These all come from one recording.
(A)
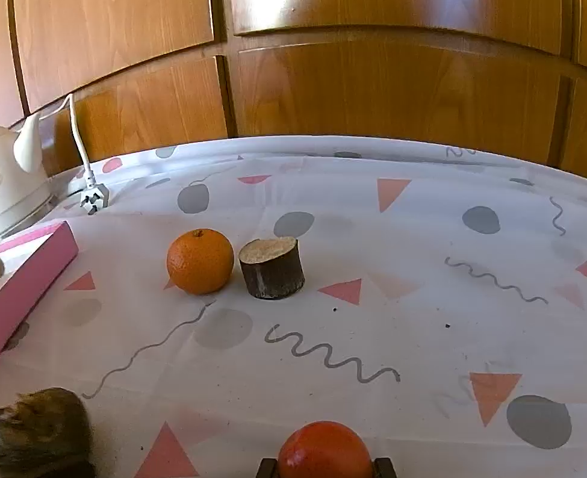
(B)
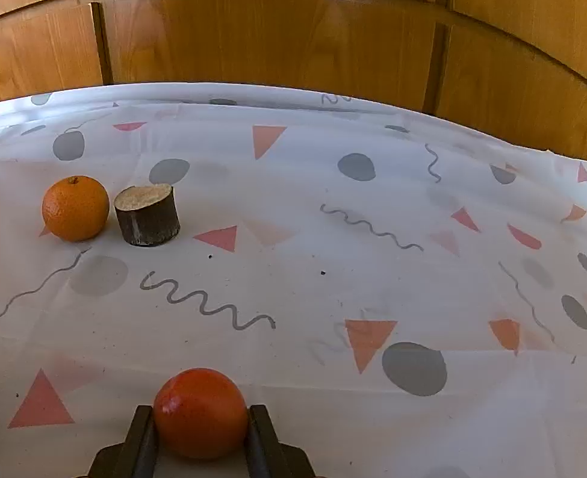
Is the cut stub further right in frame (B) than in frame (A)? no
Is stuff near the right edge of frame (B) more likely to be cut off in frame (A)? yes
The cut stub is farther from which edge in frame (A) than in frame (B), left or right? left
